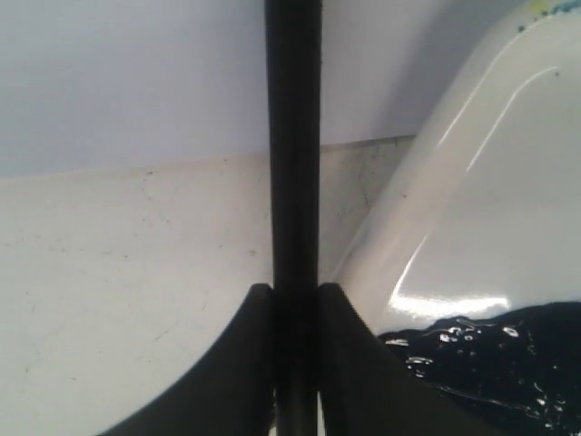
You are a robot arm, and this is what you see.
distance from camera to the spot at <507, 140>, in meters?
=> 0.121 m from the camera.
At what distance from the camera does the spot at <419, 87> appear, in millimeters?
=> The camera is 120 mm from the spot at <419, 87>.
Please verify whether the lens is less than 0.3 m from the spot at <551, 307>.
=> Yes
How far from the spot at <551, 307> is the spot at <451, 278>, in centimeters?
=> I'd say 3.0 cm.
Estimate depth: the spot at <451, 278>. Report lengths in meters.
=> 0.134 m.
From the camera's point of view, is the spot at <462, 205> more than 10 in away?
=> No
